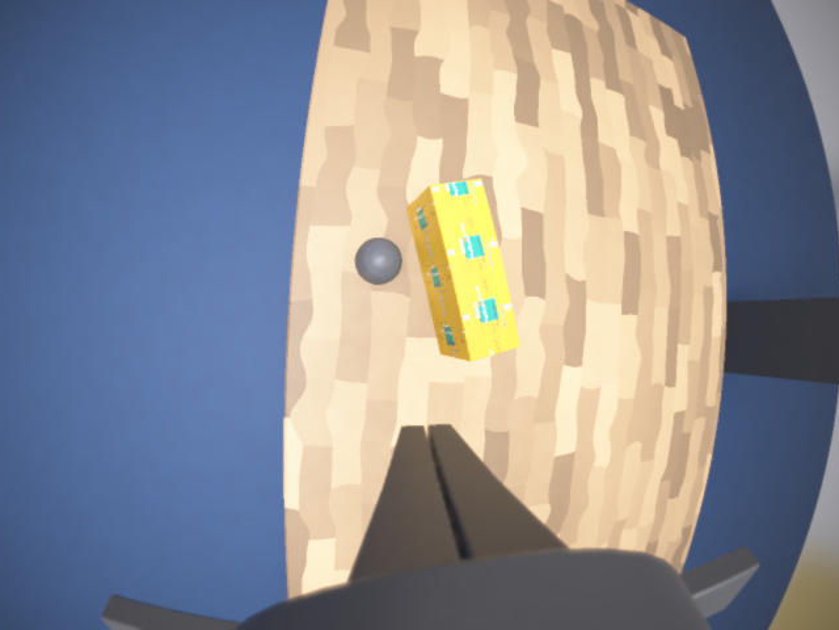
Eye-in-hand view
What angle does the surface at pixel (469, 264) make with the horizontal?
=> roughly 0°
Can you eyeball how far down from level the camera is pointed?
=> roughly 73°
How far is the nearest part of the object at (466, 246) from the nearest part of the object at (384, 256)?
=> roughly 0.9 inches
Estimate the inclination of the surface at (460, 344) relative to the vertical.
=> roughly 1°
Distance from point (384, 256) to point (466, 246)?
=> roughly 2.7 inches
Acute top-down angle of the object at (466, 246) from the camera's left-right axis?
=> roughly 76°
